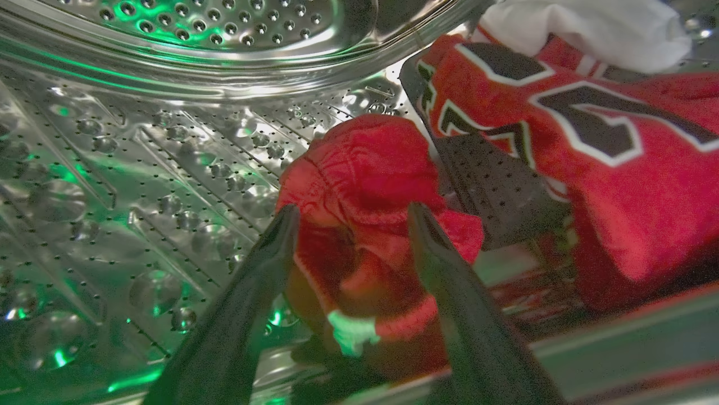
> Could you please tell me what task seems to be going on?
The gripper seems to be handling laundry in a metal washer or dryer drum.
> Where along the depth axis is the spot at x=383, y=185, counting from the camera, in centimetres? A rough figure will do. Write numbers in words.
Thirteen centimetres
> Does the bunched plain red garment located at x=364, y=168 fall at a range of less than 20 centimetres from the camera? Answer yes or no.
Yes
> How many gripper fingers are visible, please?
Two gripper fingers
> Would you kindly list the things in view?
A shiny perforated metal drum, a bunched red garment, red fabric with black and white markings, a white cloth-like item, a dark perforated piece and two dark gripper fingers.
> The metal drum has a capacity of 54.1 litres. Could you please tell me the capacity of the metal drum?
54.1 litres
